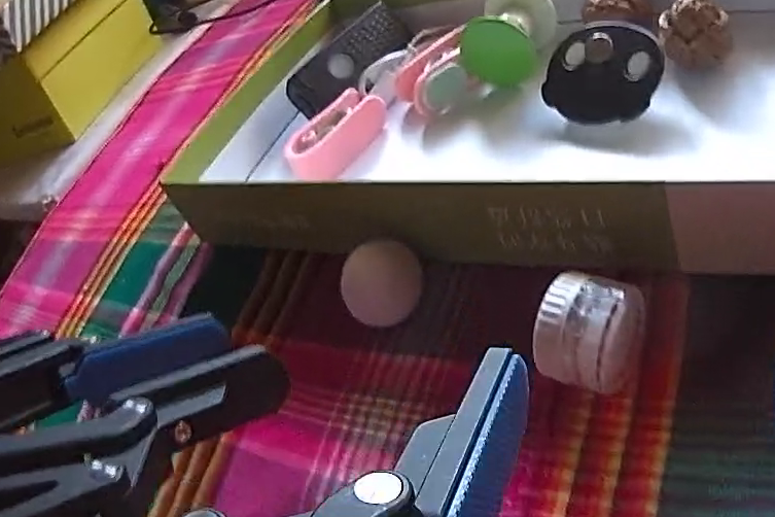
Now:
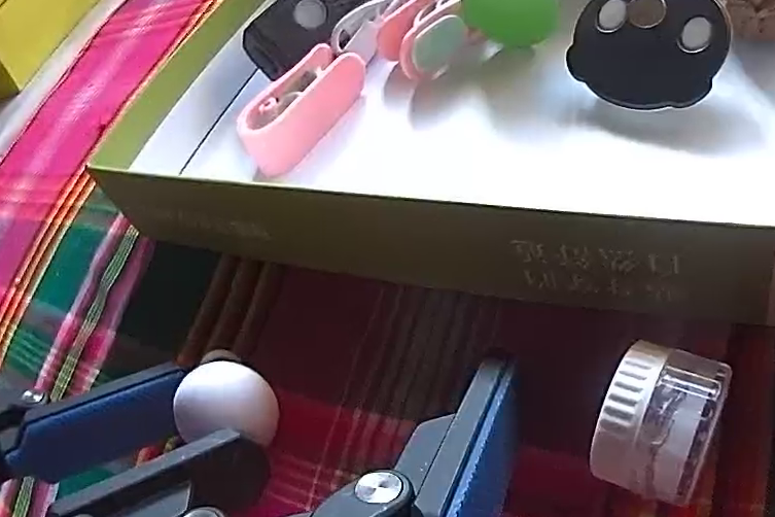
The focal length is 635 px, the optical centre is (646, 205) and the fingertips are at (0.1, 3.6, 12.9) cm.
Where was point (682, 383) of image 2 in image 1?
[597, 293]
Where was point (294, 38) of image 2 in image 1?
[328, 86]
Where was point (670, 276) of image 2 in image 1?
[599, 229]
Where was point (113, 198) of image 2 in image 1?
[180, 210]
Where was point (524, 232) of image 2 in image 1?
[494, 200]
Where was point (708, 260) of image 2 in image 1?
[623, 214]
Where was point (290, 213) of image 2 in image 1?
[328, 205]
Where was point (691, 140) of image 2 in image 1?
[635, 147]
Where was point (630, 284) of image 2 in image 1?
[572, 239]
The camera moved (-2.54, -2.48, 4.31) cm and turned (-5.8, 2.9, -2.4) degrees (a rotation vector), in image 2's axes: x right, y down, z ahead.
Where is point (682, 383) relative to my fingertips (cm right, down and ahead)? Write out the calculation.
In image 1: (597, 293)
Lens distortion: small
With the camera's turn undone = (597, 293) rotated by (5.8, -2.9, 2.4) degrees = (563, 226)
Parallax in y = 226 - 383 = -157 px
Pixels from centre = 226 - 205 = 21 px
Depth = (focal length * move down - pixels from centre * move ahead) / parallax = (635 * (-2.48) - 21 * 4.31) / (-157) = (-1574.8 - 90.51) / (-157) = -1665.31 / (-157) = 10.6 cm
Right of the camera = (x - centre x) * depth / focal length = (682 - 646) * 10.6 / 635 = 0.6 cm
Down from the camera = (y - centre y) * depth / focal length = (383 - 205) * 10.6 / 635 = 3.0 cm
From the fingertips = (right, down, depth) - fingertips = (0.6, 3.0, 10.6) - (0.1, 3.6, 12.9) = (0.5, -0.6, -2.3) cm
Between the fingers? maybe
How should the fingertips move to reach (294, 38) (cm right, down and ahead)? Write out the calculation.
In image 1: (328, 86)
Lens distortion: too large to triangulate
Depth by eye ≈ 19.7 cm
Right of the camera ≈ -12.6 cm
Down from the camera ≈ -6.0 cm
From the fingertips = (right, down, depth) - fingertips = (-12.6, -6.0, 19.7) - (0.1, 3.6, 12.9) = (-12.7, -9.6, 6.8) cm
Between the fingers? no
